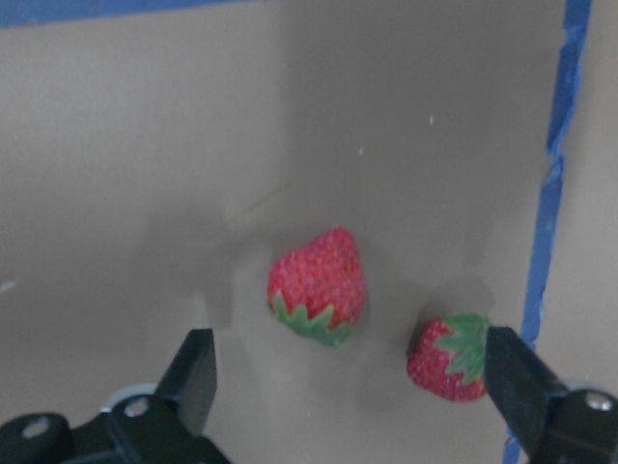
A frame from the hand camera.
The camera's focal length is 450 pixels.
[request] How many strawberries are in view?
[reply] There are two strawberries.
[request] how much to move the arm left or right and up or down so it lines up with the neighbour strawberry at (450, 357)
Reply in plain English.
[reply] 3.6 cm right and 0.7 cm down.
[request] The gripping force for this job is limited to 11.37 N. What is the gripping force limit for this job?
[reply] 11.37 N
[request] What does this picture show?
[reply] Red strawberries with green leafy tops lie on a plain greyish surface with blue tape along its edges, and black gripper fingers reach in from the bottom corners.
